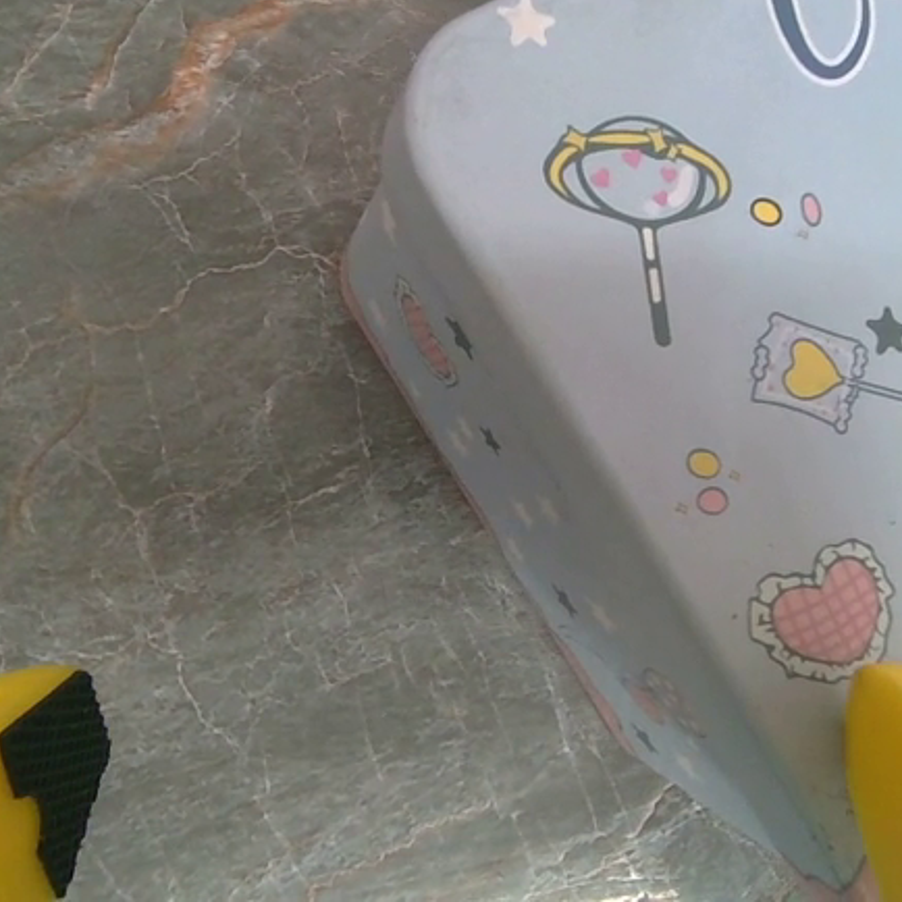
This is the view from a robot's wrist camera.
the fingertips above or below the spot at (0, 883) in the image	above
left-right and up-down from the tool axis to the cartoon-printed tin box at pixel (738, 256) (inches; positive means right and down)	1.2, -1.8
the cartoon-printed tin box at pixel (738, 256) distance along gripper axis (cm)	2.3
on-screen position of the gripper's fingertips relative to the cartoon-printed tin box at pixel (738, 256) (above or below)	below
